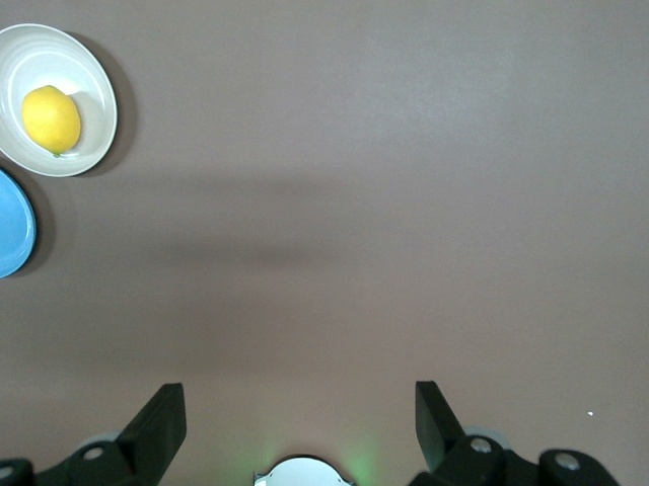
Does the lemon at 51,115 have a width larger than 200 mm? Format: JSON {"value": false}
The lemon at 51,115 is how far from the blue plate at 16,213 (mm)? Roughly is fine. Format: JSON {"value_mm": 172}
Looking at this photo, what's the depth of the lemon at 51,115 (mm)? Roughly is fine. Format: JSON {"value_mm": 508}
